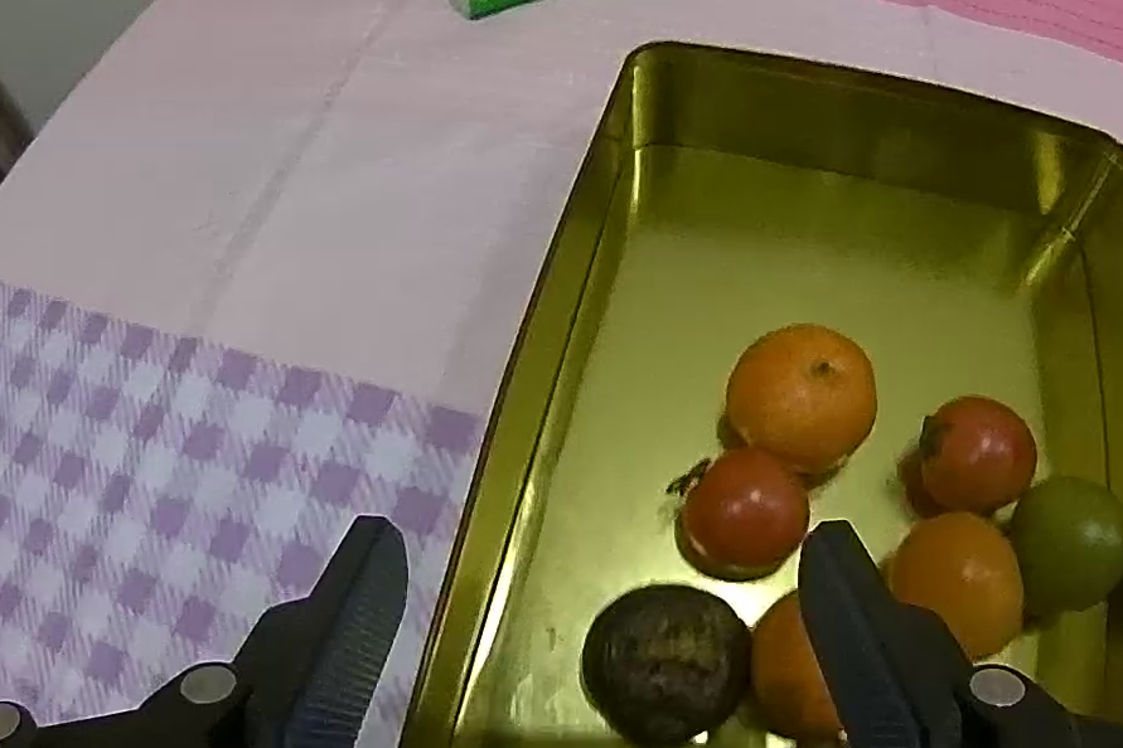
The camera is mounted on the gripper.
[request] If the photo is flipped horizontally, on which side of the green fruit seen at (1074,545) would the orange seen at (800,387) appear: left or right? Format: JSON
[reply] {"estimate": "right"}
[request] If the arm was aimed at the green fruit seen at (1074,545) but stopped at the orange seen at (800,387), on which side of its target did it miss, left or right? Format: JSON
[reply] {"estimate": "left"}
